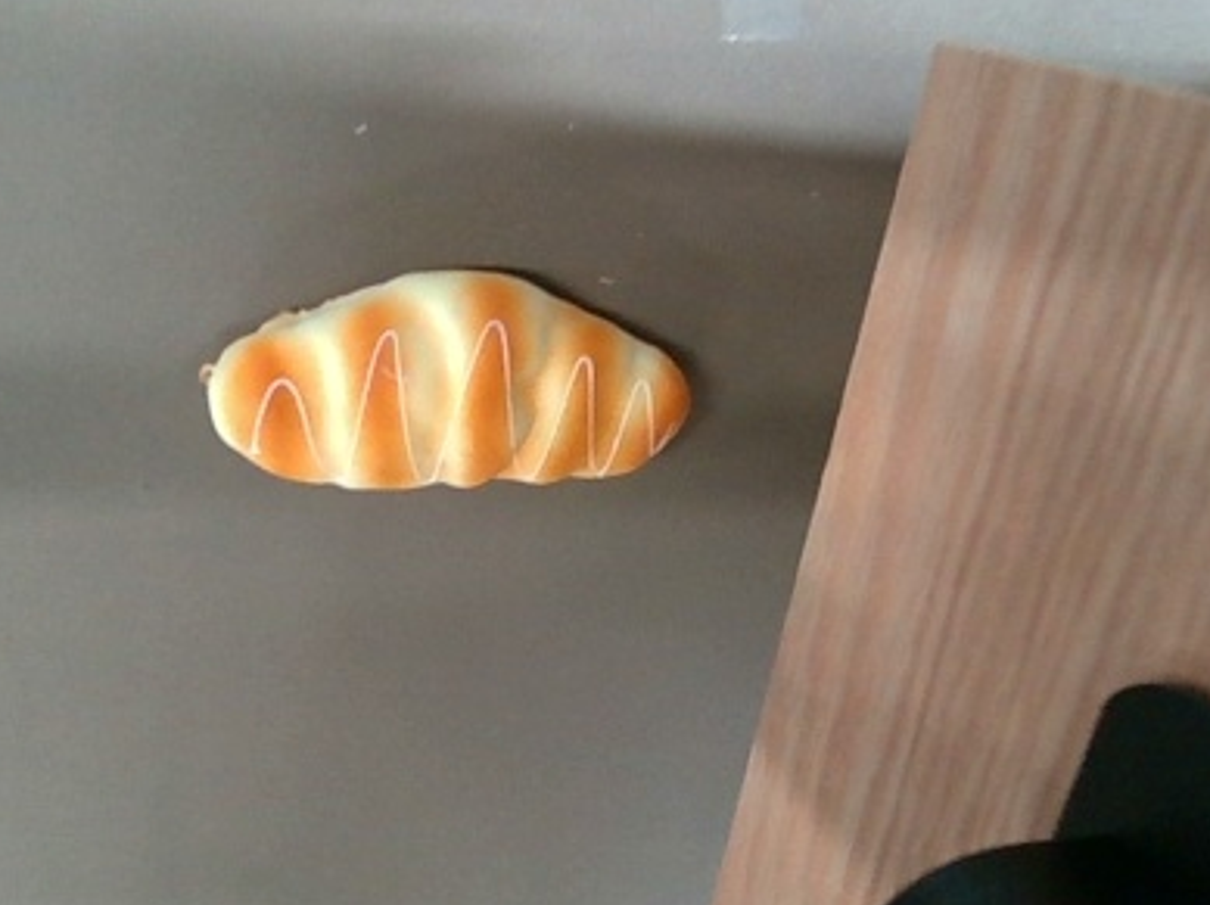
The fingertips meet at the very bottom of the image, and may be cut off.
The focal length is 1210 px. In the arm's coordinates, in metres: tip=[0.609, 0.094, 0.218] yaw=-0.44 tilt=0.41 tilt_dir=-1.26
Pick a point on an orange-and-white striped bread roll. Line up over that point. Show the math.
Orange-and-white striped bread roll: at (446, 384)
Going straight down, the gripper lands at: (408, 390)
Gap right in the image: about 0.010 m
Gap up in the image: about 0.000 m
Image right, in the arm's axes = (cos(yaw), sin(yaw)) = (cos(-0.44), sin(-0.44)) = (0.905, -0.426)
Image up, in the arm's axes = (-sin(yaw), cos(yaw)) = (0.426, 0.905)
Move = gap right * image right + gap up * image up = 0.010 * (0.905, -0.426) + 0.000 * (0.426, 0.905) = (0.009, -0.004) m
Goal = tip + move = (0.609, 0.094) + (0.009, -0.004) = (0.618, 0.090) m
Distance to move = sqrt(0.009^2 + (-0.004)^2) = 0.010 m
Lined up already (within 0.02 m)? 0.010 < 0.02, so yes
